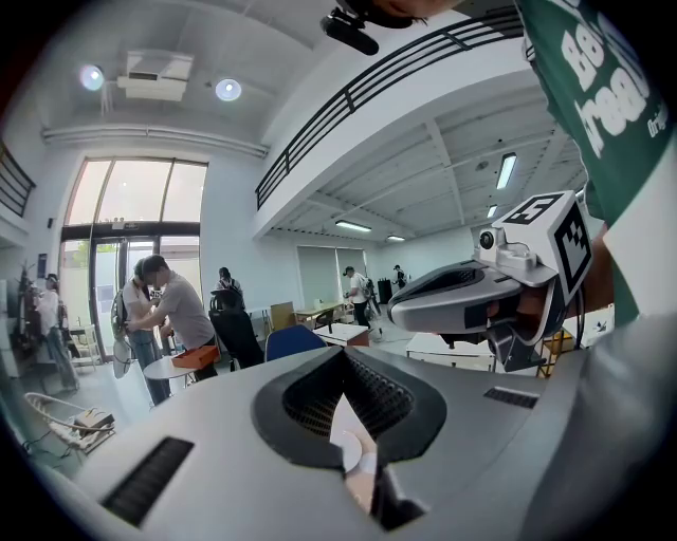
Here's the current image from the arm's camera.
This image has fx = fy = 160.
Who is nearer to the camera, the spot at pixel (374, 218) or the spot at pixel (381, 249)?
the spot at pixel (374, 218)
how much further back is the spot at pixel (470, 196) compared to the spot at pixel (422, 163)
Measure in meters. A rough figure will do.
1.0 metres
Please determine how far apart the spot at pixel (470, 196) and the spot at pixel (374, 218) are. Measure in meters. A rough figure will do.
2.4 metres
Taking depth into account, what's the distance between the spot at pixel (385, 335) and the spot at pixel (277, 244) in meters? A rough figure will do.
3.3 metres
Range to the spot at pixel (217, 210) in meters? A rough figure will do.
2.9 metres
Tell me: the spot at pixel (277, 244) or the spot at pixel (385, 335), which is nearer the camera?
the spot at pixel (385, 335)
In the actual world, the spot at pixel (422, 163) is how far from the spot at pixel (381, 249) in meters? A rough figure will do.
4.4 metres
